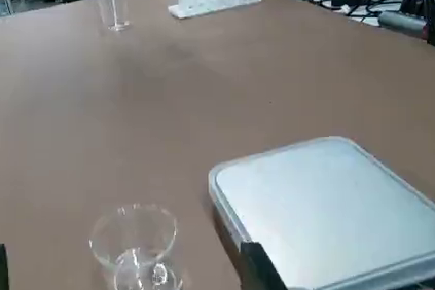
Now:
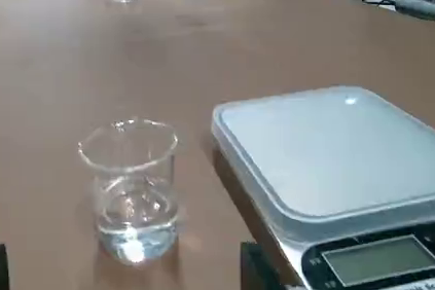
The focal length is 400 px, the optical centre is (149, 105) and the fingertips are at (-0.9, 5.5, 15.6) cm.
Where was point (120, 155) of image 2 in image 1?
[127, 240]
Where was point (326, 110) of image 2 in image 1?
[311, 167]
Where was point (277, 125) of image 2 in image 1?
[266, 187]
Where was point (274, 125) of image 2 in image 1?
[263, 188]
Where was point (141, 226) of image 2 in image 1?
out of view
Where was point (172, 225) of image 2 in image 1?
out of view
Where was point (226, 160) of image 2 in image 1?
[224, 226]
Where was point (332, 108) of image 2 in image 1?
[317, 165]
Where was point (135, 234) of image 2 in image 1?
out of view
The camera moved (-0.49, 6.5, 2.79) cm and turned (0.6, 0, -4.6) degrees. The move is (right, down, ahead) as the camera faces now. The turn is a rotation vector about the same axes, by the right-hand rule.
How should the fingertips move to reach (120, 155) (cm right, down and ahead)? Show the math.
Match in image 1: (127, 240)
Lens distortion: small
Corrected for the turn = (127, 240) rotated by (-0.6, 0, 4.6) degrees = (116, 242)
Parallax in y = 242 - 155 = 87 px
Pixels from centre = 242 - 105 = 137 px
Depth = (focal length × move down - pixels from centre × move ahead) / parallax = (400 × 6.5 - 137 × 2.79) / 87 = (2600 - 382.23) / 87 = 2217.77 / 87 = 25.5 cm
Right of the camera = (x - centre x) × depth / focal length = (120 - 149) × 25.5 / 400 = -1.8 cm
Down from the camera = (y - centre y) × depth / focal length = (155 - 105) × 25.5 / 400 = 3.2 cm
Offset = (right, down, depth) - fingertips = (-1.8, 3.2, 25.5) - (-0.9, 5.5, 15.6) = (-0.9, -2.3, 9.9) cm
Between the fingers? no
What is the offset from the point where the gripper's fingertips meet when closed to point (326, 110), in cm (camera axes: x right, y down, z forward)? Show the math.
Match in image 1: (311, 167)
Lens distortion: small
Corrected for the turn = (311, 167) rotated by (-0.6, 0, 4.6) degrees = (306, 184)
Parallax in y = 184 - 110 = 74 px
Pixels from centre = 184 - 105 = 79 px
Depth = (focal length × move down - pixels from centre × move ahead) / parallax = (400 × 6.5 - 79 × 2.79) / 74 = (2600 - 220.41) / 74 = 2379.59 / 74 = 32.2 cm
Right of the camera ≈ 14.4 cm
Down from the camera ≈ 0.4 cm
Offset = (right, down, depth) - fingertips = (14.4, 0.4, 32.2) - (-0.9, 5.5, 15.6) = (15.3, -5.1, 16.6) cm
Between the fingers? no
